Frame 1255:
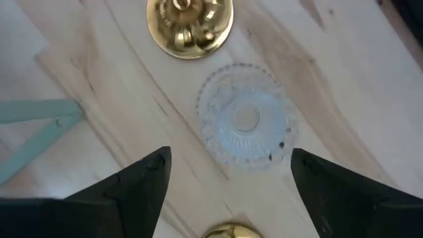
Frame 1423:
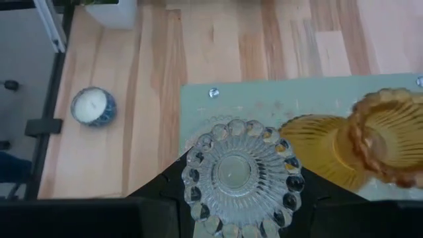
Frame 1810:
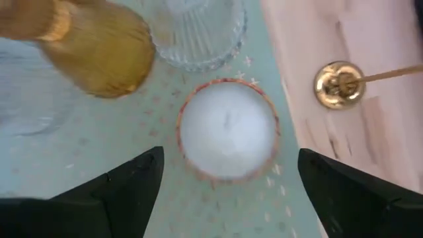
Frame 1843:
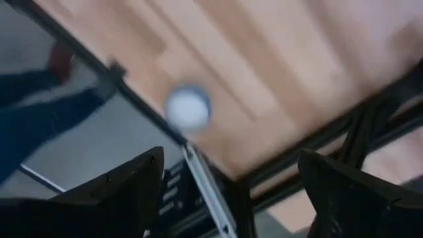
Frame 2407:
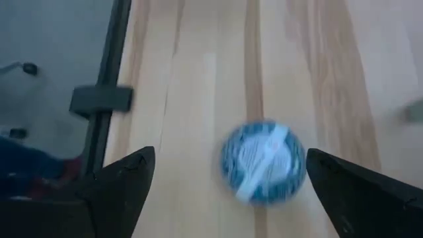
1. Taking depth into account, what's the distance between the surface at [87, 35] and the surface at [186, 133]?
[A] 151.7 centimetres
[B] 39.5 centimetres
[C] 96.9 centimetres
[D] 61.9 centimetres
A
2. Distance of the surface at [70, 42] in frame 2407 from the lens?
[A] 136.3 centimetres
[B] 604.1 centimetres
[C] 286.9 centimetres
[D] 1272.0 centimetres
A
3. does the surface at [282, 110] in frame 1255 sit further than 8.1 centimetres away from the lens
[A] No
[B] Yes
B
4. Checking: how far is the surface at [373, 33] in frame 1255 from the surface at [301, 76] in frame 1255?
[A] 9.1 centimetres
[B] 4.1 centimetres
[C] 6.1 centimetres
C
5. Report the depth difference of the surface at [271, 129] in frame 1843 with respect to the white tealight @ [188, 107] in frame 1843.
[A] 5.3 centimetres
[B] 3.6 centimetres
A
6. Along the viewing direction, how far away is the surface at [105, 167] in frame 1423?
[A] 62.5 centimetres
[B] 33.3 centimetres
B
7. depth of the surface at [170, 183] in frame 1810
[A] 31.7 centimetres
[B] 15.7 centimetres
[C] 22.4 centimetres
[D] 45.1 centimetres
B
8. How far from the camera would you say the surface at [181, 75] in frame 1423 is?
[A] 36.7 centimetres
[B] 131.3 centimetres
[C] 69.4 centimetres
A
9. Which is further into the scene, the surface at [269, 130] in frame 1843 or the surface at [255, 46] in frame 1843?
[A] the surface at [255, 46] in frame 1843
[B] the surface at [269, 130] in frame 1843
B
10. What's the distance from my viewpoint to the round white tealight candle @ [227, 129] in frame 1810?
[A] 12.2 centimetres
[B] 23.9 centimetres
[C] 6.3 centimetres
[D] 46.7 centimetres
A
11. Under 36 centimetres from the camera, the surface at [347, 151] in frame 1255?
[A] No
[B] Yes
B
